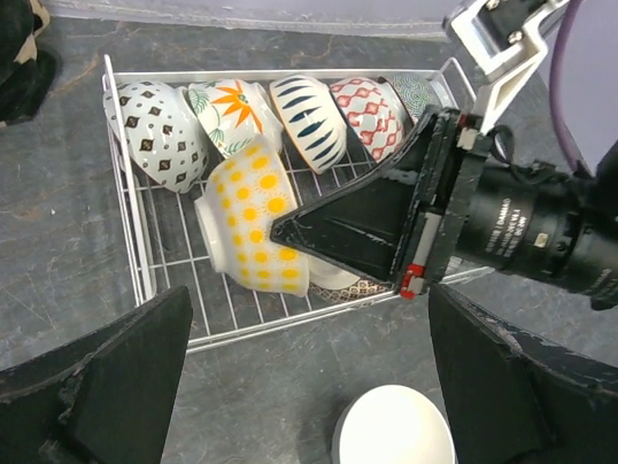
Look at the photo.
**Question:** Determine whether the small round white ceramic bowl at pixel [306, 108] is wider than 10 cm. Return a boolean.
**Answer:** False

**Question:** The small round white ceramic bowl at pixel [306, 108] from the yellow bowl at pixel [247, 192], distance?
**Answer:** 19.3 cm.

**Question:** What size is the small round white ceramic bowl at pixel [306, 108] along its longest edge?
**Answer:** 9.9 cm.

